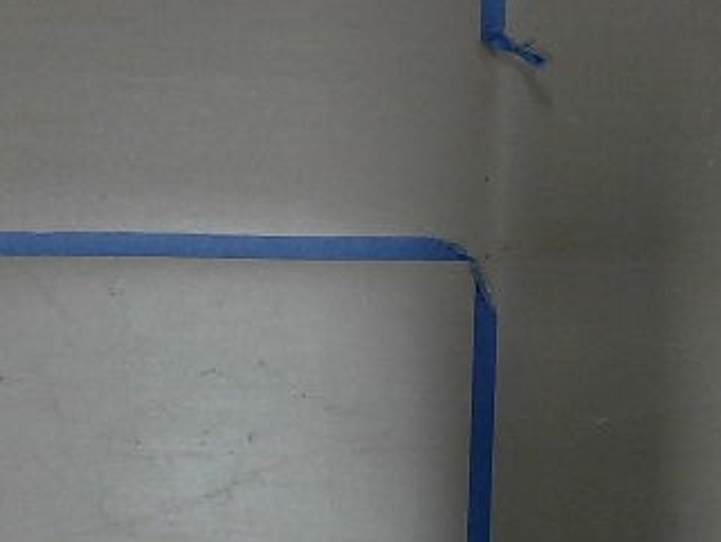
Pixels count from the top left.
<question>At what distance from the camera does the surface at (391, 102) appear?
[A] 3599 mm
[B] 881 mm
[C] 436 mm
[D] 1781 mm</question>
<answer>[C]</answer>
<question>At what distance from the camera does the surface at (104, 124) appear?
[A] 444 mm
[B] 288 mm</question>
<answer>[A]</answer>
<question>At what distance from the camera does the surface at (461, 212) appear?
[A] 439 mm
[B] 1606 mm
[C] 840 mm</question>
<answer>[A]</answer>
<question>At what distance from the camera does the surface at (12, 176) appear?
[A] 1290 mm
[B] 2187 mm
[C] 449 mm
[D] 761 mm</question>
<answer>[C]</answer>
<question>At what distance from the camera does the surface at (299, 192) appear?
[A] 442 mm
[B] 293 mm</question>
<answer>[A]</answer>
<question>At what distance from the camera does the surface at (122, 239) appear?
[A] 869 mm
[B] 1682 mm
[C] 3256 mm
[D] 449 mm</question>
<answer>[D]</answer>
